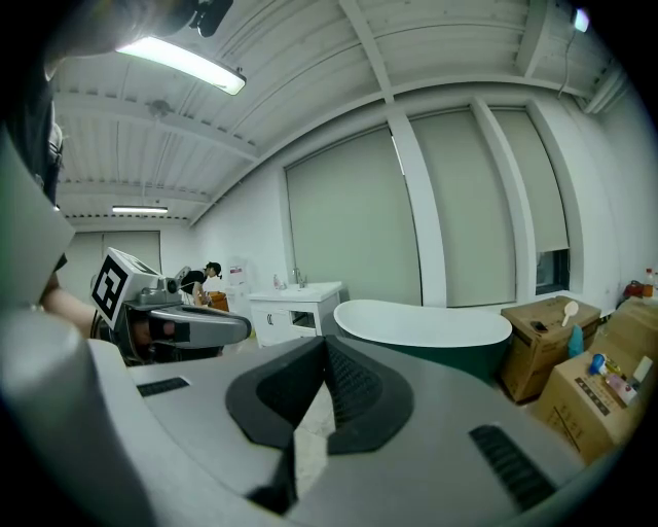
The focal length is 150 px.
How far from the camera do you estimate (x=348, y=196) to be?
1692 mm

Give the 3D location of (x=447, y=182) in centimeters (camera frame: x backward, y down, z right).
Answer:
(-121.1, -76.9, 116.2)

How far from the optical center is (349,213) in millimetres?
1701

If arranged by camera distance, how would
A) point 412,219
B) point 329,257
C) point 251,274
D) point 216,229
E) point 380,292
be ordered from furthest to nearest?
point 216,229
point 251,274
point 329,257
point 380,292
point 412,219

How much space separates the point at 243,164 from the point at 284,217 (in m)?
1.25

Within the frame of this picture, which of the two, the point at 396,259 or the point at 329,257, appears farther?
the point at 329,257

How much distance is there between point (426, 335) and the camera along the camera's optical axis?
1102 millimetres

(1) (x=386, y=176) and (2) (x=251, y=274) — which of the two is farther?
(2) (x=251, y=274)

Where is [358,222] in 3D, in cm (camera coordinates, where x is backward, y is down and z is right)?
(-166.0, -42.0, 31.8)

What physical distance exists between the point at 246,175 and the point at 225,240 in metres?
1.30

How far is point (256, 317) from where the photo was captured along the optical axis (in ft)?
5.32

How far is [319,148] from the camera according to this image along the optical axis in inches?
70.54

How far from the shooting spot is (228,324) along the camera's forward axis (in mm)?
133

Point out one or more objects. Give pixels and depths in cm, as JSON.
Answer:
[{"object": "bathtub", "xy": [422, 324], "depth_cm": 115.3}]

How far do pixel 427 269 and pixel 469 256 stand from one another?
471mm

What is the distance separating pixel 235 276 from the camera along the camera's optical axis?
223.9cm

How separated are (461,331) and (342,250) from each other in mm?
1375

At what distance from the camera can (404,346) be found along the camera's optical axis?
0.73 m
